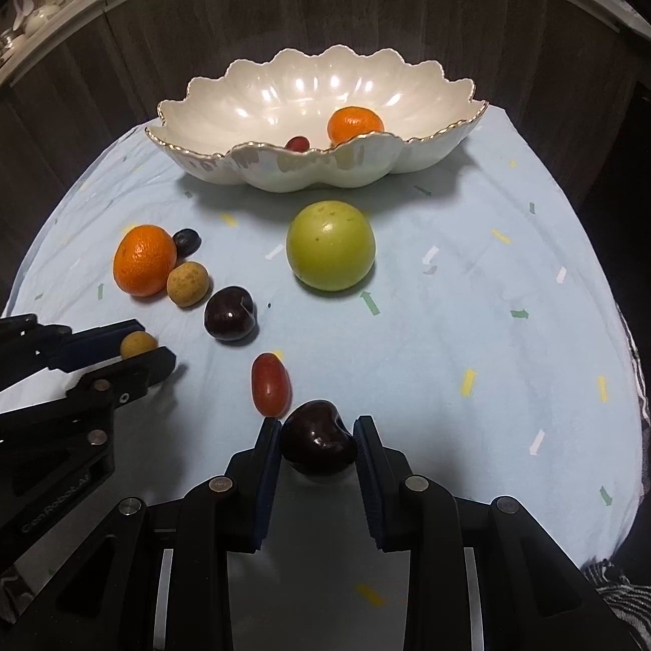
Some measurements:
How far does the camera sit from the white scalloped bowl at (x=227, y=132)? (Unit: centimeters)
Around 25.2 centimeters.
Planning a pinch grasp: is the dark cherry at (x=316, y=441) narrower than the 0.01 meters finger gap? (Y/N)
N.
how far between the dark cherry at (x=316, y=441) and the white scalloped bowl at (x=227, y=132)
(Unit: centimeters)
Around 30.5 centimeters.
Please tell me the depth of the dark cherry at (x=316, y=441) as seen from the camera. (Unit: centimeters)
Around 10.2 centimeters.
